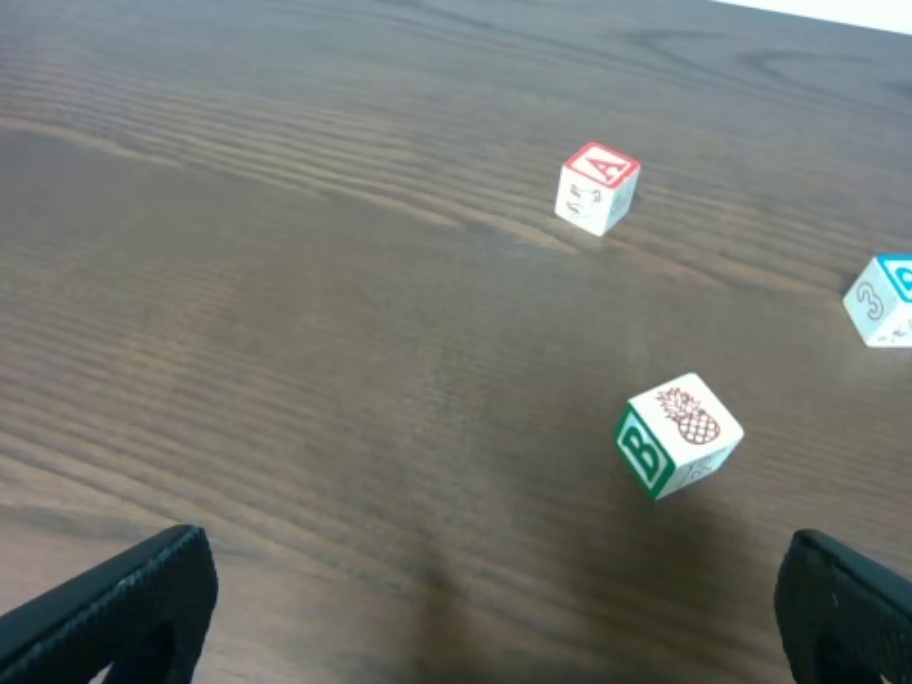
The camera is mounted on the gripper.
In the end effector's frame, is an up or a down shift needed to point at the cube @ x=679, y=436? down
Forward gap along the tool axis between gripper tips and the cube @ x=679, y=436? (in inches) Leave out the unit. 4.1
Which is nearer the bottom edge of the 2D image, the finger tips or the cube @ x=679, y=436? the finger tips
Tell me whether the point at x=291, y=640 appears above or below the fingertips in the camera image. below
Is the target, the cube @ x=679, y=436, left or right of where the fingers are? right
